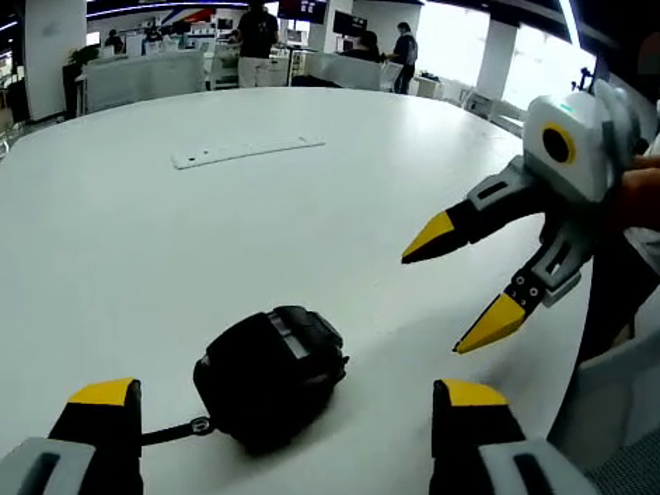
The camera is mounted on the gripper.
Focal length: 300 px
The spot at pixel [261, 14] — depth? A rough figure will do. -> 207 cm
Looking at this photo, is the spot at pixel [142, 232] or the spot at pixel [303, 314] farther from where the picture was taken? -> the spot at pixel [142, 232]
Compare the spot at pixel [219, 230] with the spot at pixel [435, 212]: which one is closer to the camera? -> the spot at pixel [219, 230]
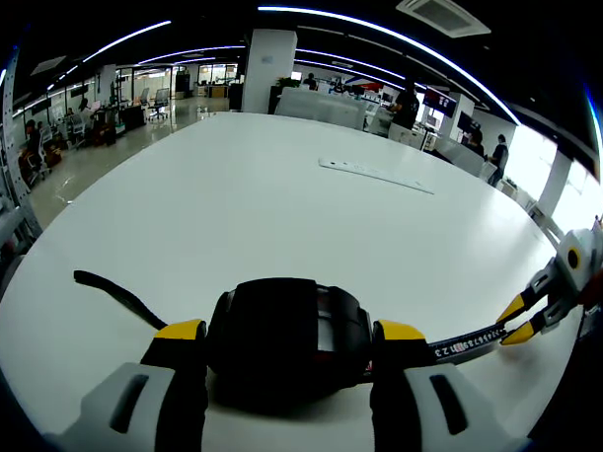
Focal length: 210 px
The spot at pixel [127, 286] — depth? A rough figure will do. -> 14 cm
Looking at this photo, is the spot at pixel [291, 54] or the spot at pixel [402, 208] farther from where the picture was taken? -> the spot at pixel [291, 54]
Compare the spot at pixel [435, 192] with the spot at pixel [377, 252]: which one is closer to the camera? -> the spot at pixel [377, 252]
